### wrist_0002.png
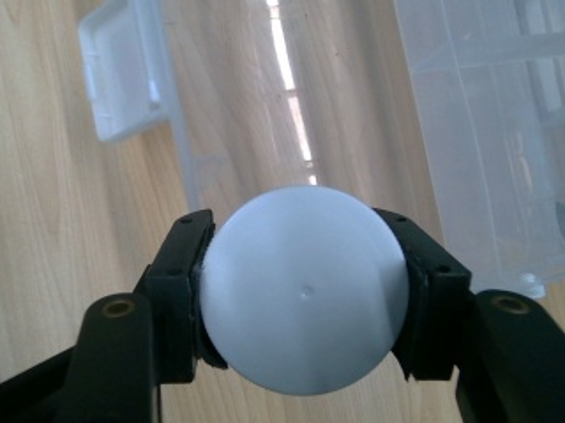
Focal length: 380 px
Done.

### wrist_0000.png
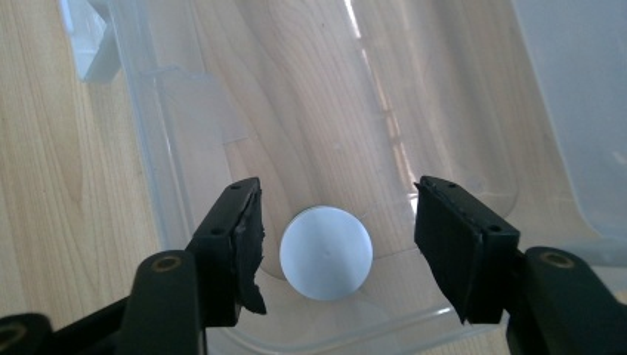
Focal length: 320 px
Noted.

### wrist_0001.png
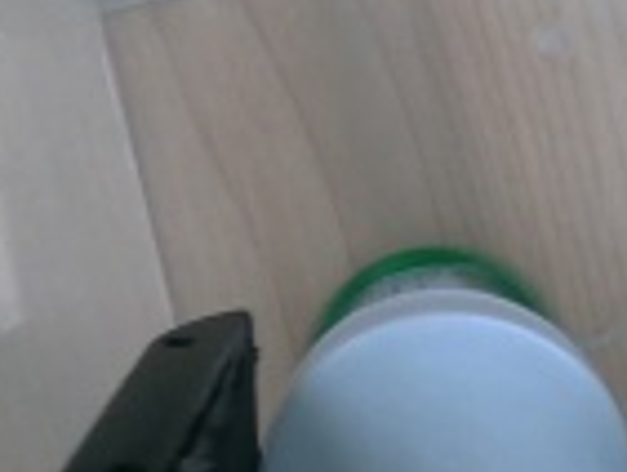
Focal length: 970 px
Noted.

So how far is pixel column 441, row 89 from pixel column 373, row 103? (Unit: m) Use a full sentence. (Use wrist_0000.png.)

As the crow flies, pixel column 441, row 89 to pixel column 373, row 103 is 0.046m.

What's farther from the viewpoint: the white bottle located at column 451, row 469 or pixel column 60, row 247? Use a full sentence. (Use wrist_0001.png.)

Of the white bottle located at column 451, row 469 and pixel column 60, row 247, the more remote from the camera is pixel column 60, row 247.

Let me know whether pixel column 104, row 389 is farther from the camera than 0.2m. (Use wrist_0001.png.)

no

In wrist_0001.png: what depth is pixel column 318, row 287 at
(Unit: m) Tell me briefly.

From the lens, pixel column 318, row 287 is about 0.157m away.

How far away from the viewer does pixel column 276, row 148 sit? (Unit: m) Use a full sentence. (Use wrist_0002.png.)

From where the picture was taken, pixel column 276, row 148 is about 0.287m away.

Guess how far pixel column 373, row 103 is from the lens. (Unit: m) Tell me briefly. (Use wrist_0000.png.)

Measured from the camera, pixel column 373, row 103 is 0.203m away.

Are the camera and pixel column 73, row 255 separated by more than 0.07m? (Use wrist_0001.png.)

yes

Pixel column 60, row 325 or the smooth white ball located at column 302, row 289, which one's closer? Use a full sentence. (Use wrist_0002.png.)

Of pixel column 60, row 325 and the smooth white ball located at column 302, row 289, the one nearer the lens is the smooth white ball located at column 302, row 289.

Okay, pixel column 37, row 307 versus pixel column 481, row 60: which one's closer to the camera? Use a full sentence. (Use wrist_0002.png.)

Of pixel column 37, row 307 and pixel column 481, row 60, the shallower in depth is pixel column 37, row 307.

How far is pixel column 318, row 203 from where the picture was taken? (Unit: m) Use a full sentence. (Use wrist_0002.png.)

Relative to the camera, pixel column 318, row 203 sits at a depth of 0.081m.

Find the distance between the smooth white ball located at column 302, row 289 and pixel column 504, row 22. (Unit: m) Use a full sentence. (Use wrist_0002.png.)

The actual distance between the smooth white ball located at column 302, row 289 and pixel column 504, row 22 is close to 0.384m.

